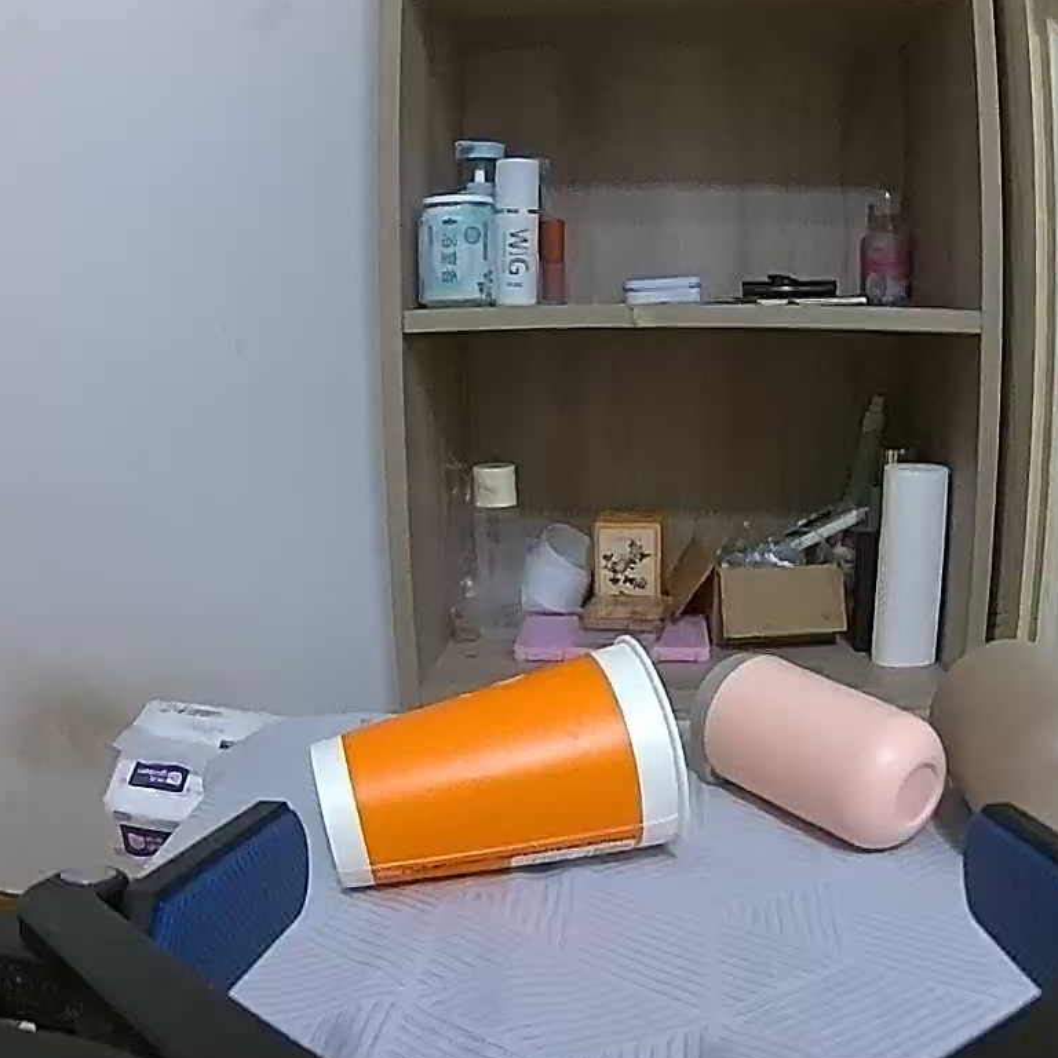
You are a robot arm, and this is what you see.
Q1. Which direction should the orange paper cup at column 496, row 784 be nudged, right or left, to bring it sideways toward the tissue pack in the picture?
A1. Left.

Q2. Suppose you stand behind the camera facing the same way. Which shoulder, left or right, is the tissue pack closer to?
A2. Left.

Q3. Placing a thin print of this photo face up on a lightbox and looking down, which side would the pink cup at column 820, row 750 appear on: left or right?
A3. Right.

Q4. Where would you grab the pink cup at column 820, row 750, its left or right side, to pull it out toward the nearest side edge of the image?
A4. Right.

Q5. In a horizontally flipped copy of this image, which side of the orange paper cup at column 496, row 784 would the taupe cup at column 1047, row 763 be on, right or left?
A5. Left.

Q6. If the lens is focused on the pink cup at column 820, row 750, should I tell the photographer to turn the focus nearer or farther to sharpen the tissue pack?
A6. Farther.

